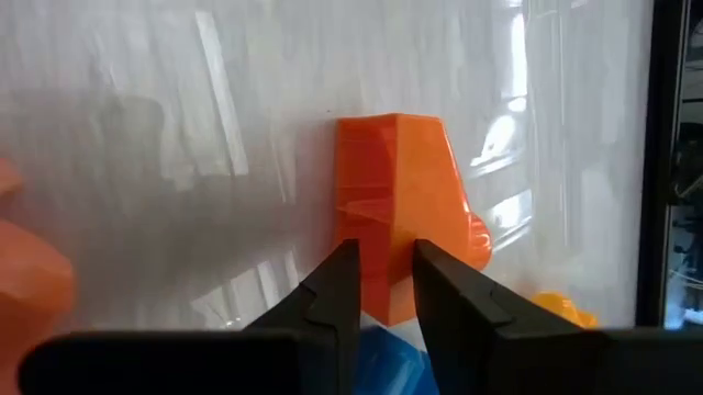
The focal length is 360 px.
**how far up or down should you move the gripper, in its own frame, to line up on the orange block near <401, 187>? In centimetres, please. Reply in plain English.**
The up/down offset of the orange block near <401, 187> from the tool axis, in the end effector's frame, is 2.1 cm up.

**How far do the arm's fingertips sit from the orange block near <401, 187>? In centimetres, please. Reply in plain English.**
The distance from the fingertips to the orange block near <401, 187> is 2.2 cm.

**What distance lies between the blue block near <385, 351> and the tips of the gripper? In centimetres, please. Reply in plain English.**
Measured from the fingertips, the blue block near <385, 351> is 3.6 cm away.

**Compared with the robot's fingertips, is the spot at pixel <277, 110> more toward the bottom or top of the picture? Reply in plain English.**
The spot at pixel <277, 110> is nearer the top of the picture than the robot's fingertips.

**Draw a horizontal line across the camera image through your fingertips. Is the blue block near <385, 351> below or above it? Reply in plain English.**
In the camera image, the blue block near <385, 351> is below the fingertips.

